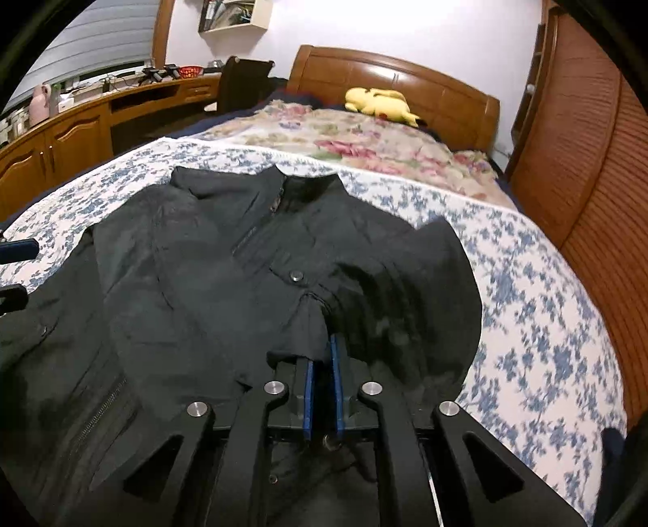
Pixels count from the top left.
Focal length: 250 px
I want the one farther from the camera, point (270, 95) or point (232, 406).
Point (270, 95)

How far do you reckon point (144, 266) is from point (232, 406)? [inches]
About 10.3 inches

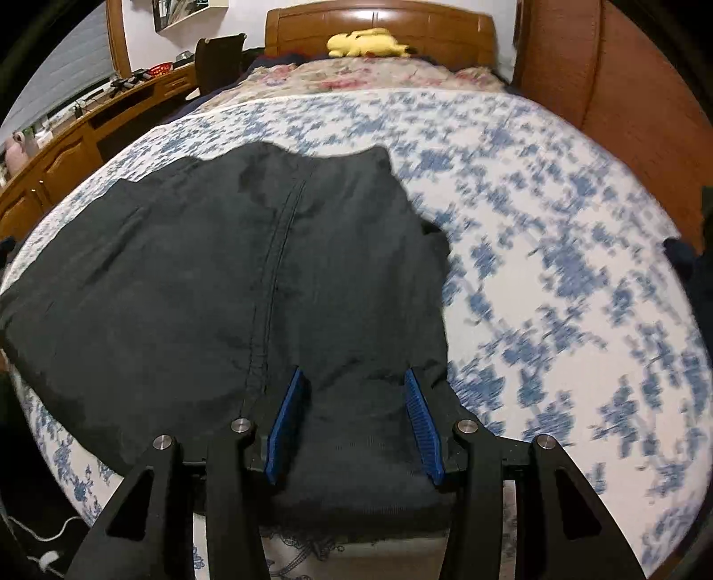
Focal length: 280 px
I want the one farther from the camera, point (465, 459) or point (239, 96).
Point (239, 96)

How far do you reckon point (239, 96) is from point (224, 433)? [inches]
About 49.3 inches

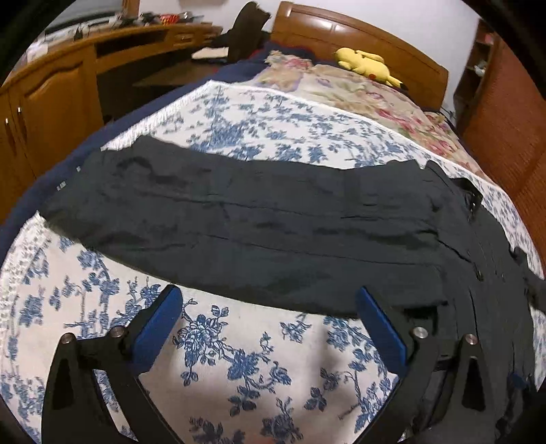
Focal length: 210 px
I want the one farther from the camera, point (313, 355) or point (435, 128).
Point (435, 128)

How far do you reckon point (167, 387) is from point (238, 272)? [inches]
About 3.7 inches

